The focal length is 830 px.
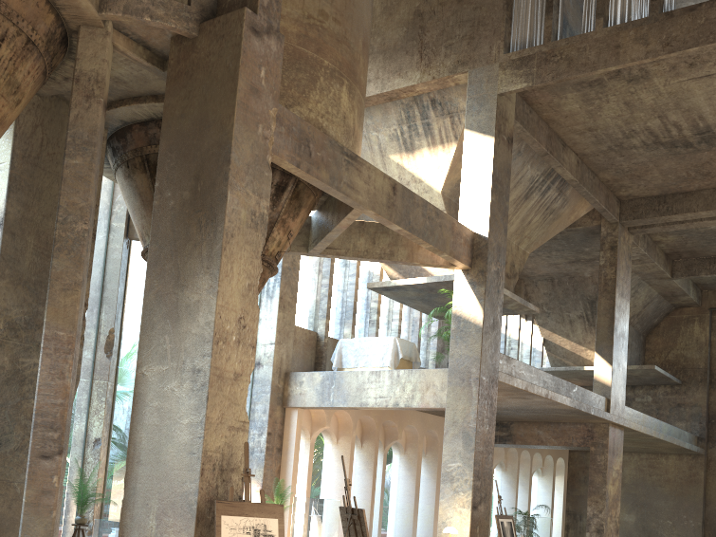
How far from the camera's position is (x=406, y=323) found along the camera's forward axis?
208 feet

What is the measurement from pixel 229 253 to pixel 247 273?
31cm

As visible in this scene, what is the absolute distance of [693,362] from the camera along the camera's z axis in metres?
27.9

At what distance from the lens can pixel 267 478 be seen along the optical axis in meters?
16.1

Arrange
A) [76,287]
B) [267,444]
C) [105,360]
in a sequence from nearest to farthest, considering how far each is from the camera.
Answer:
[76,287]
[105,360]
[267,444]

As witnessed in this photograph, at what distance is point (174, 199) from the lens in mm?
8857

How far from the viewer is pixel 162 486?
7938 millimetres

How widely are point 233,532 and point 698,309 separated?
24411 mm

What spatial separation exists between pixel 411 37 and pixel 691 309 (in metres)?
16.6

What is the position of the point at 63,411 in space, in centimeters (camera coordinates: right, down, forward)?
(-296, 141, 819)

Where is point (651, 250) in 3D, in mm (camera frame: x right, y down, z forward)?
(8123, -449, 23672)

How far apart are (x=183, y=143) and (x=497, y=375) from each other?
7620mm

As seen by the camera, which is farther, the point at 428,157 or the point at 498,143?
the point at 428,157

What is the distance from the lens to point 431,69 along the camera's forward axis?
16222 millimetres

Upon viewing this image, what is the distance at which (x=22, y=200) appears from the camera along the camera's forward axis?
10.5 m

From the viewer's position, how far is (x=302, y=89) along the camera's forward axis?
11.3 metres

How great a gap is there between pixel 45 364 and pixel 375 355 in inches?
353

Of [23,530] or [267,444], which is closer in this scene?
[23,530]

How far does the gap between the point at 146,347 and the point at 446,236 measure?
658 centimetres

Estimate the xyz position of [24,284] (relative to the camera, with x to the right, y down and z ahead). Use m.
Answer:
(-4.14, 0.19, 10.37)

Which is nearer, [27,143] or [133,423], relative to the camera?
[133,423]

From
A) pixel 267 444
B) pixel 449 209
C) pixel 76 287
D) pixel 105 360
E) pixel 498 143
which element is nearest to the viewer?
pixel 76 287

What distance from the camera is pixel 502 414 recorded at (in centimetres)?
1966
